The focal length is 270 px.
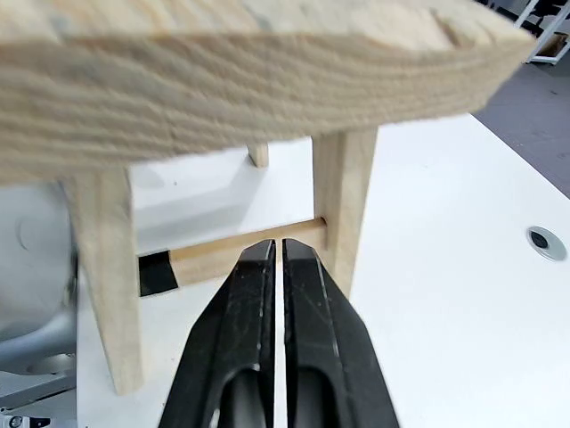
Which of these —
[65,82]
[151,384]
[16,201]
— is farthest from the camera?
[151,384]

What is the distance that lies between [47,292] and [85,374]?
0.237ft

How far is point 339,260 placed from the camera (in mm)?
185

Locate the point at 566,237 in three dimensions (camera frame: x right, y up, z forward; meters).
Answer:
(0.401, -0.008, 0.375)

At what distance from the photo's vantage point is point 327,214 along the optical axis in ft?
0.565

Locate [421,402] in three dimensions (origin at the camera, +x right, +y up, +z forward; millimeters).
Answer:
(119, -145, 230)

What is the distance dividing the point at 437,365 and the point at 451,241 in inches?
6.27

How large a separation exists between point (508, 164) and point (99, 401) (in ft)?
2.041

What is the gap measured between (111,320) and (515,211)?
0.500m

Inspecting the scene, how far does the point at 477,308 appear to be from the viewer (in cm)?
29.1

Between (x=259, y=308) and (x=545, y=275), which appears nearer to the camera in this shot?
(x=259, y=308)

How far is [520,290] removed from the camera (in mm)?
313

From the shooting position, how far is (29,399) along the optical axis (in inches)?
12.27

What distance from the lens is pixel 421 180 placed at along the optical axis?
15.78 inches

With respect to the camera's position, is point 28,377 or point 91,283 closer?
point 91,283

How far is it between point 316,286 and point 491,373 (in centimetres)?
28.8

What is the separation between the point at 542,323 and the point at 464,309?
0.092m

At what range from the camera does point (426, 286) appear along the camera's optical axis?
0.297 m

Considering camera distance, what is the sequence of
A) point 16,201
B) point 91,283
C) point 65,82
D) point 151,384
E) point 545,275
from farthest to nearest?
point 545,275 → point 151,384 → point 16,201 → point 91,283 → point 65,82

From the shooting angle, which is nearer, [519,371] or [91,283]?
[91,283]

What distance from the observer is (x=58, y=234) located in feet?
0.657

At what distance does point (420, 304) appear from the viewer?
28.3 centimetres

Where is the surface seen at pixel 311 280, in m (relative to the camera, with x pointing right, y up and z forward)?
(0.008, -0.013, 0.072)
